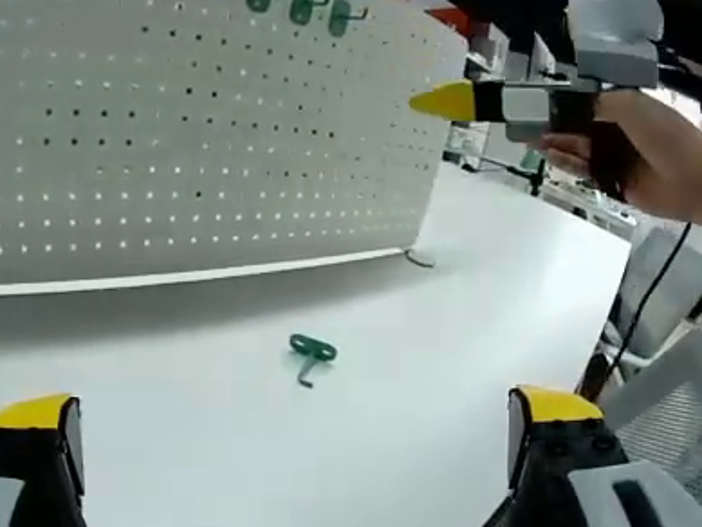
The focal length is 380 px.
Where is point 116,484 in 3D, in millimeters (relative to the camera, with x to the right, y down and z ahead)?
(-134, 142, 173)

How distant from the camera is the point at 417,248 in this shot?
690mm

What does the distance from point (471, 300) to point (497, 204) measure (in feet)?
2.86

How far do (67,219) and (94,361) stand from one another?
13.5 cm

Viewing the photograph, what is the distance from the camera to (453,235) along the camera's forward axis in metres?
0.82

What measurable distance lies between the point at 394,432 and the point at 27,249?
363 millimetres

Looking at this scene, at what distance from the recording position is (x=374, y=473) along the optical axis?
0.25 m

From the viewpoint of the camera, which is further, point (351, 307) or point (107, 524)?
point (351, 307)

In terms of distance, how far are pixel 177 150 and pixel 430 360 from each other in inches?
12.98

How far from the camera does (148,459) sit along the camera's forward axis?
200 mm

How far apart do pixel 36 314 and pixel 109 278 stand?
0.09 metres

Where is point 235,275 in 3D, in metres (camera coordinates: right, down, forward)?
(-0.136, 0.015, 0.439)

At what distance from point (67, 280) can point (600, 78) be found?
479 millimetres

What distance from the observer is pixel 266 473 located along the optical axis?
22.4 cm

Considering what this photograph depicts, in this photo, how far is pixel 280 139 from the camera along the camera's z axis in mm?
391

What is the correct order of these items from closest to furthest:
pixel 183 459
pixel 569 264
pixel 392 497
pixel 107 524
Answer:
pixel 107 524 → pixel 183 459 → pixel 392 497 → pixel 569 264

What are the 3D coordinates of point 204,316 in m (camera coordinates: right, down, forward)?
(-0.141, 0.055, 0.354)

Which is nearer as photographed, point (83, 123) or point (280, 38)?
point (83, 123)

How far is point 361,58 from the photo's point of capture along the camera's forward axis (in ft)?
1.33

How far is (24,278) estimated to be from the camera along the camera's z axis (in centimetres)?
26.8

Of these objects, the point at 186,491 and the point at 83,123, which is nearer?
the point at 186,491

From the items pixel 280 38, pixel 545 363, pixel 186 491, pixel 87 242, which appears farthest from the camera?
pixel 545 363

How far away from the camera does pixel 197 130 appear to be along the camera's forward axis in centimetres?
32.5
